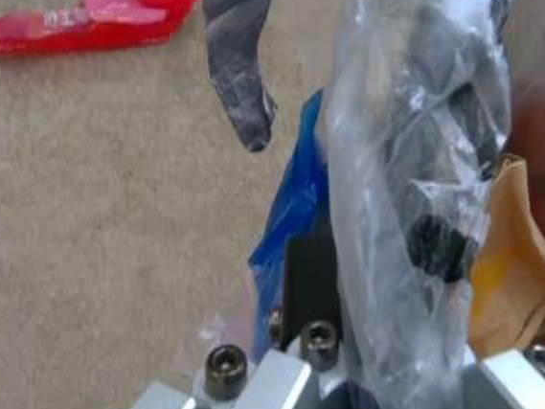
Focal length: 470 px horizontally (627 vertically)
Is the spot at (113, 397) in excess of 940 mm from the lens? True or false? False
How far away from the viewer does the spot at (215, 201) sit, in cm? 50.0
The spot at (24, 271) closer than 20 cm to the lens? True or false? False
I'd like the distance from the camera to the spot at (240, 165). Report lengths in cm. 52.3
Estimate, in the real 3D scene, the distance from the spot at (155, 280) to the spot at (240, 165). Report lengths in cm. 13.5
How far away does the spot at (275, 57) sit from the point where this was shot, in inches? 23.3
